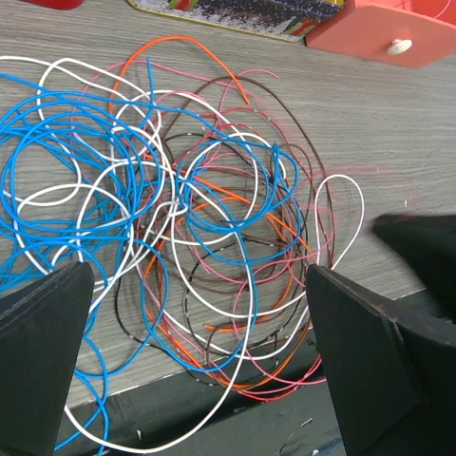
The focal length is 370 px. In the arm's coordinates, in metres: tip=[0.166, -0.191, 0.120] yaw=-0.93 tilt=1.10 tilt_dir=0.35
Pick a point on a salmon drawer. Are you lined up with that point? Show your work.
Salmon drawer: pixel (411, 33)
Going straight down, the gripper lands at: (119, 279)
Error right in the image ~ 0.251 m
Error up in the image ~ 0.229 m
Image right, in the arm's axes = (cos(yaw), sin(yaw)) = (cos(-0.93), sin(-0.93)) = (0.598, -0.802)
Image up, in the arm's axes = (-sin(yaw), cos(yaw)) = (0.802, 0.598)
Move = error right * image right + error up * image up = 0.251 * (0.598, -0.802) + 0.229 * (0.802, 0.598) = (0.334, -0.064) m
New position = tip + move = (0.166, -0.191) + (0.334, -0.064) = (0.500, -0.255) m
Distance to move = sqrt(0.334**2 + (-0.064)**2) = 0.340 m
Lined up (within 0.02 m)? 0.340 >= 0.02, so no
